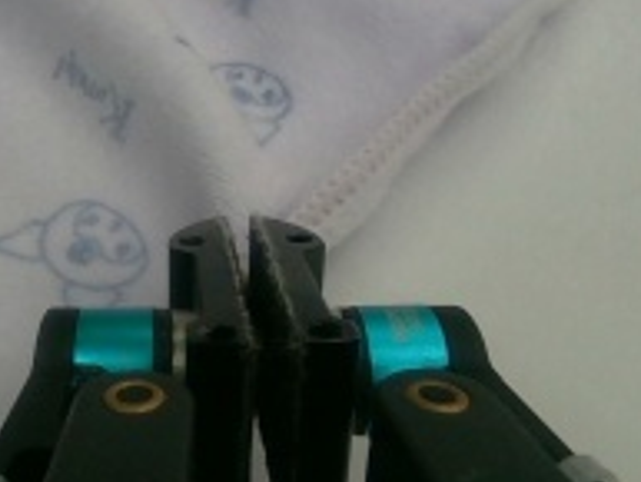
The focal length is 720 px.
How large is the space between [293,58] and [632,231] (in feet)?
0.231

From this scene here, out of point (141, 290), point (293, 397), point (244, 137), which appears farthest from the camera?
point (244, 137)

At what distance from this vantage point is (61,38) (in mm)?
146

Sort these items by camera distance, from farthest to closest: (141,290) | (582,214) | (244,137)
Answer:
(582,214), (244,137), (141,290)

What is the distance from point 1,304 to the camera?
0.101 metres

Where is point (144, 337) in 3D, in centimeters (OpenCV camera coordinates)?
(-1.9, 1.1, 7.7)

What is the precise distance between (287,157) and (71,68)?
51 mm

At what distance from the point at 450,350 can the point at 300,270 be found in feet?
0.063

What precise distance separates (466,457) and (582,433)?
0.064m

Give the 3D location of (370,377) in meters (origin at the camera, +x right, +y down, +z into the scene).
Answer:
(0.005, 0.015, 0.080)

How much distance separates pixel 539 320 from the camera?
13.2 centimetres

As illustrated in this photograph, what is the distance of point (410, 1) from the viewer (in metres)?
0.157

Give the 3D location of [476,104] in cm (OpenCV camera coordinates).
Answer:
(3.0, -2.7, 15.5)

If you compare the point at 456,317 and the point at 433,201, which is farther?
the point at 433,201

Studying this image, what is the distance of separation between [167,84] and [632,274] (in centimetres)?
8.8

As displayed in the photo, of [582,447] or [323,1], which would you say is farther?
[323,1]

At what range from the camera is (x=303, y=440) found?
78 millimetres

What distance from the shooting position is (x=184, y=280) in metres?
0.092

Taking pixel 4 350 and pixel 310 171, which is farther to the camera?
pixel 310 171

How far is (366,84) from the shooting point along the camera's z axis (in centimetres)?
14.3

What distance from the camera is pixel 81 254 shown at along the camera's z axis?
0.108 meters

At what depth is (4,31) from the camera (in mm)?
150
